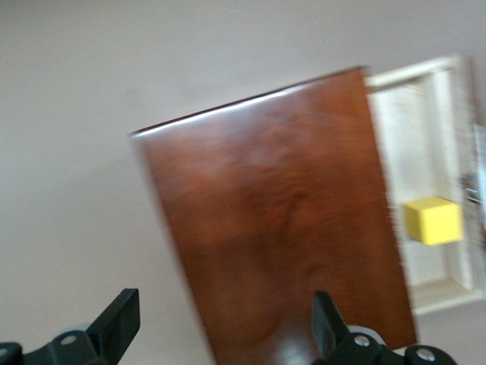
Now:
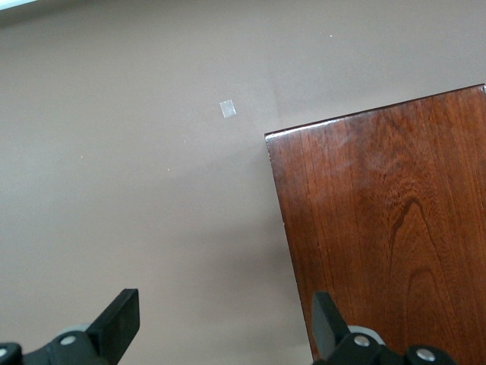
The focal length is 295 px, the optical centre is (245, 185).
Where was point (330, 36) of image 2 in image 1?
[236, 13]
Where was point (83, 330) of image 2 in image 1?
on the gripper
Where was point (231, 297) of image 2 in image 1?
[156, 297]
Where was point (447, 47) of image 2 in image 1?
[359, 23]
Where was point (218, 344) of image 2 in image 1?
[148, 344]
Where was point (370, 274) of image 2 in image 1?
[262, 275]
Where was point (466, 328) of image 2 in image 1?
[362, 320]
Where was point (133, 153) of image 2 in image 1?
[32, 153]
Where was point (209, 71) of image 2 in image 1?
[106, 56]
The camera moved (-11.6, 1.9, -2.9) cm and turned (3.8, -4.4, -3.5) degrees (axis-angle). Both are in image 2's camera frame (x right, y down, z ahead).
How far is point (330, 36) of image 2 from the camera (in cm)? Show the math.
In image 1: (236, 13)
Lens distortion: small
Without the rotation = (236, 13) rotated by (-3.8, 4.4, 3.5) degrees = (268, 38)
Shift in x = 268 - 330 = -62 px
Pixels from centre = 268 - 245 = 23 px
Depth = (focal length * move right - pixels from centre * move ahead) / shift = (295 * (-11.6) - 23 * (-2.9)) / (-62) = (-3422 - (-66.7)) / (-62) = -3355.3 / (-62) = 54.1 cm
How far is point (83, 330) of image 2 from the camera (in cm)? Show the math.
In image 1: it moves with the camera, so can't triangulate
Depth ~ 11.2 cm
